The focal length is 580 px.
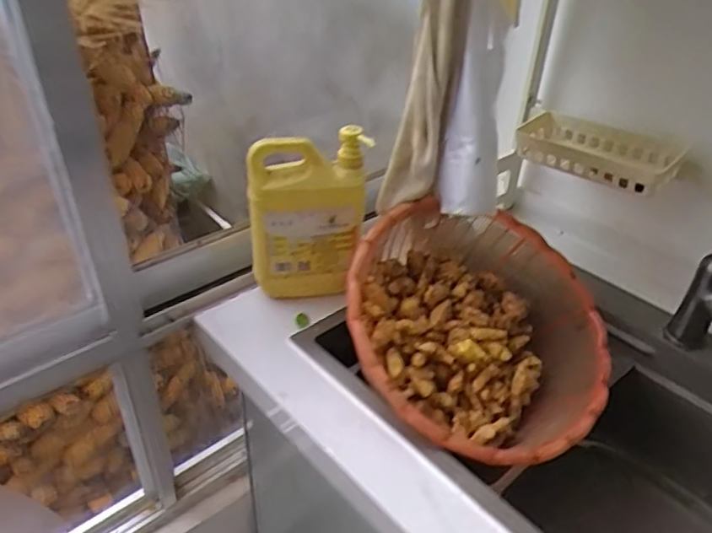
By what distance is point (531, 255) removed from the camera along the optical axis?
818mm

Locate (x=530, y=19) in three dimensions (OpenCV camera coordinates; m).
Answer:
(0.247, -0.350, 0.820)

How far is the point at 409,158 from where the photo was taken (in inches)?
29.11

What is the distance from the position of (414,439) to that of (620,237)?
0.51 metres

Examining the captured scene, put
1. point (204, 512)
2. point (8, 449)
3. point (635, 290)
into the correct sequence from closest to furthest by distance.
point (635, 290), point (204, 512), point (8, 449)

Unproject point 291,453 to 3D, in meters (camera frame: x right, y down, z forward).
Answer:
(-0.123, 0.355, 1.097)

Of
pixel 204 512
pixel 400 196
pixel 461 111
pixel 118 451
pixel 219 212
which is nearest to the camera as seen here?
pixel 461 111

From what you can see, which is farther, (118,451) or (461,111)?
(118,451)

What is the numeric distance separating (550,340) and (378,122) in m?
0.57

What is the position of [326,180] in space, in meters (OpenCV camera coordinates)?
(-0.037, -0.105, 0.706)

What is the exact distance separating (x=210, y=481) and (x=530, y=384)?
581mm

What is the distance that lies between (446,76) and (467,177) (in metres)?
0.12

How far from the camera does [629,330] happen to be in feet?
2.62

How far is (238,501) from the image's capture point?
102.0cm

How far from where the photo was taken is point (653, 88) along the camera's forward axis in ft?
2.98

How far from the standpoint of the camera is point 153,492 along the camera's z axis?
37.01 inches

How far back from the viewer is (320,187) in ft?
2.33

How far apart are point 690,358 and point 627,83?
0.44 m

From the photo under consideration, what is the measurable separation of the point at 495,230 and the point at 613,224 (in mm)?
212

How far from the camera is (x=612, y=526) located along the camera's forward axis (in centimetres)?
77.9

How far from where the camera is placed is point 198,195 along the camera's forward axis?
202.0 centimetres

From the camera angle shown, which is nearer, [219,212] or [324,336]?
[324,336]

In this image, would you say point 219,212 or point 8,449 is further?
point 219,212
